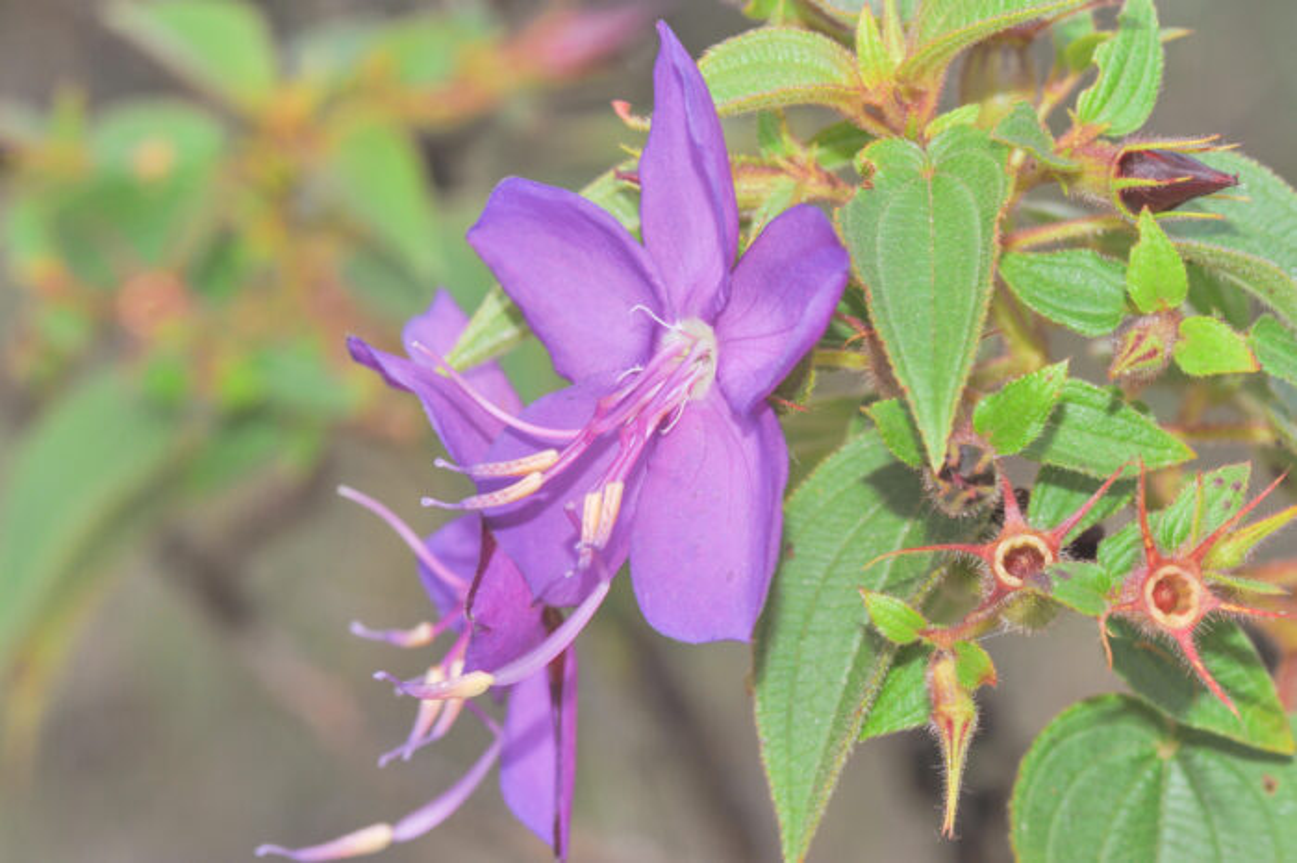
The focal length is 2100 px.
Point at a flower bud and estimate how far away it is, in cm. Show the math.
Location: (951, 726)
Endpoints: (947, 650), (953, 834)
Size in pixels = sqrt((953 - 947)**2 + (834 - 650)**2) = 184 px
Actual size ~ 2.2 cm
Depth = focal length * actual size / size in pixels = 2100 * 2.2 / 184 = 25.1 cm
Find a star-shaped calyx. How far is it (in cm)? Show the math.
Location: (1010, 558)
Endpoints: (925, 634), (1123, 467)
Size in pixels = sqrt((1123 - 925)**2 + (634 - 467)**2) = 259 px
Actual size ~ 3.0 cm
Depth = focal length * actual size / size in pixels = 2100 * 3.0 / 259 = 24.3 cm
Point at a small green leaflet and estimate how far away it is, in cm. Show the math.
Location: (927, 263)
Endpoints: (927, 460), (942, 134)
Size in pixels = sqrt((942 - 927)**2 + (460 - 134)**2) = 326 px
Actual size ~ 3.8 cm
Depth = focal length * actual size / size in pixels = 2100 * 3.8 / 326 = 24.5 cm
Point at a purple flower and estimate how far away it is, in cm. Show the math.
Location: (656, 375)
Endpoints: (645, 613), (673, 36)
Size in pixels = sqrt((673 - 645)**2 + (613 - 36)**2) = 578 px
Actual size ~ 7.3 cm
Depth = focal length * actual size / size in pixels = 2100 * 7.3 / 578 = 26.5 cm
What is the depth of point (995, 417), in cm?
25.0
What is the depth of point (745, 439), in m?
0.260
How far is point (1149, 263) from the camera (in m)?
0.251
